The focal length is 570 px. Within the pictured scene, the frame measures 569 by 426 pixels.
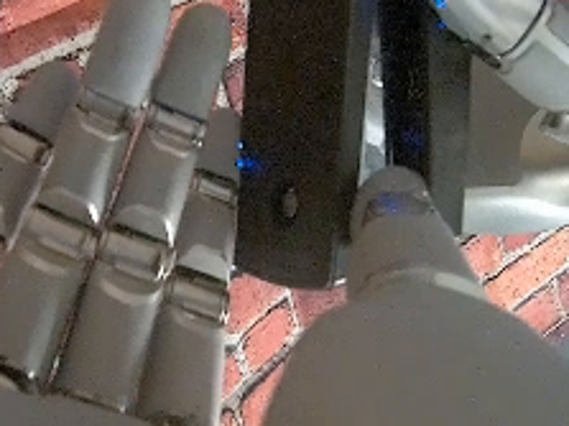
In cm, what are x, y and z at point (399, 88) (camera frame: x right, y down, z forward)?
(3.1, -3.3, 18.1)

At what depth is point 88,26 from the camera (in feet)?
1.764

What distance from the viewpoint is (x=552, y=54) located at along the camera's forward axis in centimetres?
17.7

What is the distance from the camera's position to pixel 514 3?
16.8 centimetres

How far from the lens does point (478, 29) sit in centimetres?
17.2

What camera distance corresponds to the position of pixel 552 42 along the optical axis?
0.575ft

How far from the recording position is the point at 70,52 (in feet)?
1.739

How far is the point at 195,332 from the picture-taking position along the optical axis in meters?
0.116

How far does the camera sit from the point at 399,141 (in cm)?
18.3

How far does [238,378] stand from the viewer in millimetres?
666
